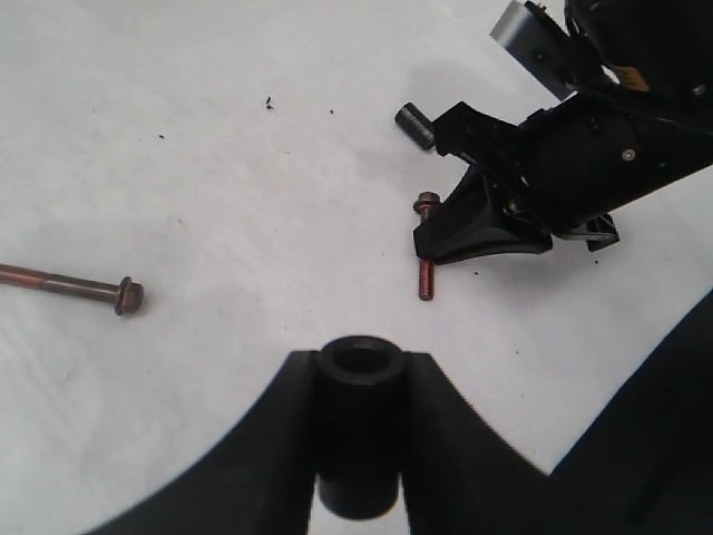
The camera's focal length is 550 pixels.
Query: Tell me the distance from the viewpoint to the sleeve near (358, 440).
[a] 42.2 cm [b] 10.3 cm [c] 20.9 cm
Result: b
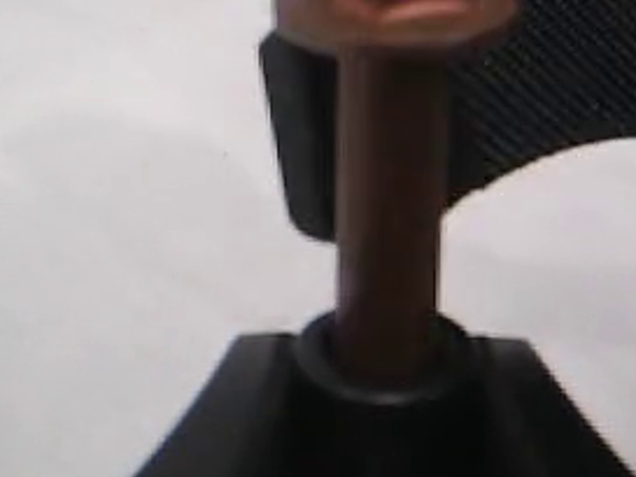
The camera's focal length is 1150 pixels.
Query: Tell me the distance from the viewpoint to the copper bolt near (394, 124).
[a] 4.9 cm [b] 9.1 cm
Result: b
